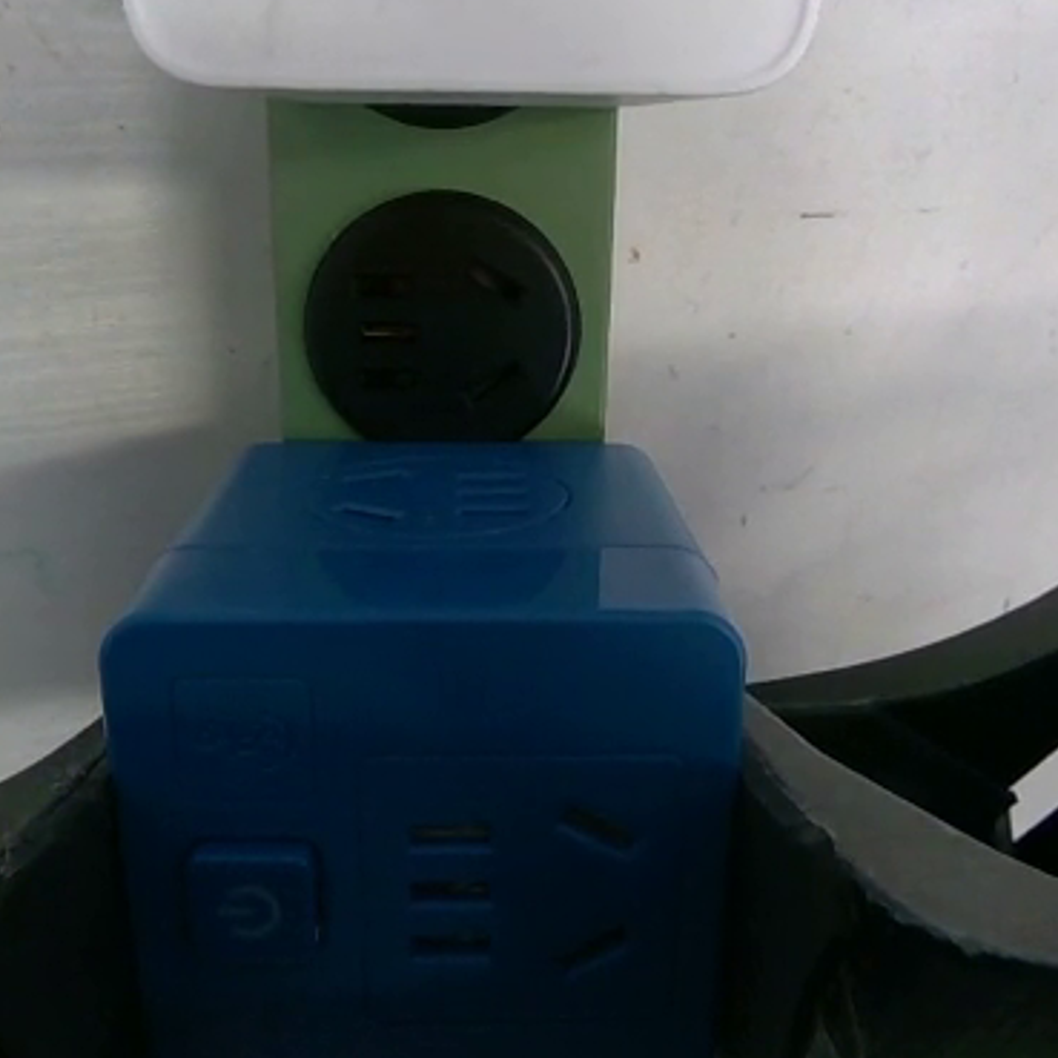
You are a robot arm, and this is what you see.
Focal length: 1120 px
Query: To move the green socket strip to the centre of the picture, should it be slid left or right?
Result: right
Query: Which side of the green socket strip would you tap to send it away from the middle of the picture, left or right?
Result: right
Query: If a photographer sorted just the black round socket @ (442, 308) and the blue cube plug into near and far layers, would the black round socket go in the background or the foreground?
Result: the background
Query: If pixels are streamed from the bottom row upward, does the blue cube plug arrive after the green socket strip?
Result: no
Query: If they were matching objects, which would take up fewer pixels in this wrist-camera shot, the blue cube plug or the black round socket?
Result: the black round socket
